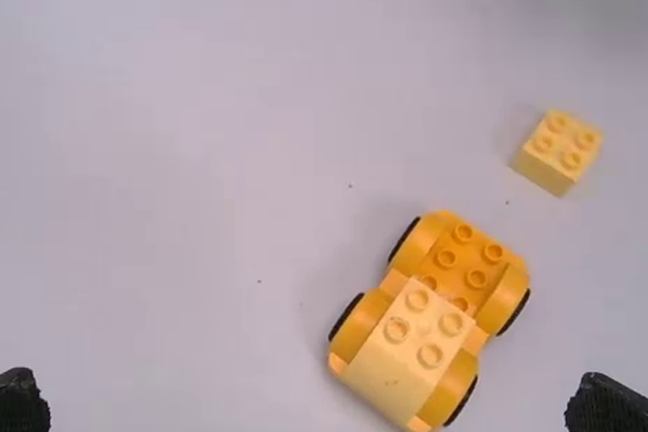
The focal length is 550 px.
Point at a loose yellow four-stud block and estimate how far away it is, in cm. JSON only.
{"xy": [552, 157], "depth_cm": 28.2}
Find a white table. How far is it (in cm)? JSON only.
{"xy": [123, 213], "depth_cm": 28.1}
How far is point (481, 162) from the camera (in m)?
0.302
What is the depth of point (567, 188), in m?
0.283
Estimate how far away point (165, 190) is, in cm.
28.8
